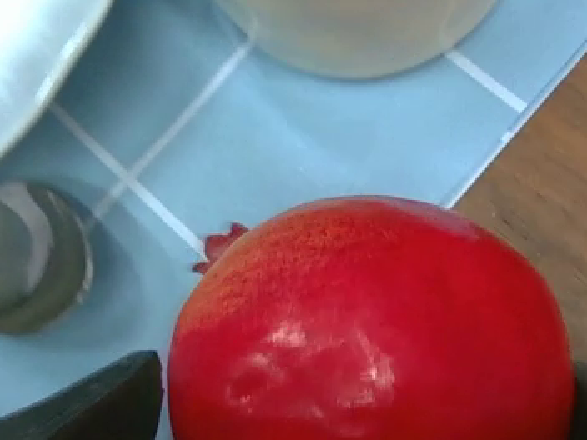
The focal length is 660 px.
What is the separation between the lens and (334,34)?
15.0 centimetres

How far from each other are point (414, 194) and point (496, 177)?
2.1cm

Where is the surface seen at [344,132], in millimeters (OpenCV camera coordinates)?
(14, -23, 177)

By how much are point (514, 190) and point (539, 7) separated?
48mm

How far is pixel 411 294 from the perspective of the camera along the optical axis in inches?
4.21

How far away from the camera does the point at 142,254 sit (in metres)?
0.184

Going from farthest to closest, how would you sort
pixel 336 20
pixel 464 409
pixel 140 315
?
pixel 140 315 > pixel 336 20 > pixel 464 409

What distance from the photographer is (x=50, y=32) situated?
0.513 ft

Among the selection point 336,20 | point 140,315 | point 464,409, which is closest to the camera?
point 464,409

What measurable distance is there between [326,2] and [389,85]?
0.148 ft

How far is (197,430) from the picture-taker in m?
0.115

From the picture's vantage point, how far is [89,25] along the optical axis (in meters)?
0.153

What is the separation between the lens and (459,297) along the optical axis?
10.8 cm

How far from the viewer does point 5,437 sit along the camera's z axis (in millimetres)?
93

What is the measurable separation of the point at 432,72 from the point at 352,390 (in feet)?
0.330

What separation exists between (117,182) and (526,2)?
0.120m

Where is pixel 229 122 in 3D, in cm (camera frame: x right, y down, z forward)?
(-1.7, -2.6, 18.5)

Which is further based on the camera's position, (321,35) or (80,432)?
(321,35)

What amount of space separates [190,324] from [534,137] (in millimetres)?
100

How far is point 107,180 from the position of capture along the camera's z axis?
190 mm

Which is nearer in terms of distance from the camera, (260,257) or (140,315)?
(260,257)

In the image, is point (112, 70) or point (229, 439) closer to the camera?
point (229, 439)

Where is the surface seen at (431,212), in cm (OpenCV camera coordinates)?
(2.6, -0.1, 12.4)
